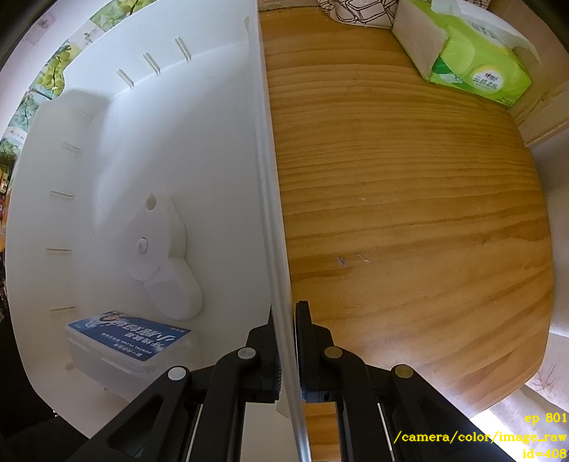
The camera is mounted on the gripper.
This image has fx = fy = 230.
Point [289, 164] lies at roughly 9.6in from the camera.
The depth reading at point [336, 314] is 8.7in.
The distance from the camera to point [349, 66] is 10.1in.
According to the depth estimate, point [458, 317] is 7.9in from the camera.
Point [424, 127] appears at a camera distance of 9.2in.
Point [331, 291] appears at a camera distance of 8.8in.
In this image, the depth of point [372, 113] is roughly 9.6in.
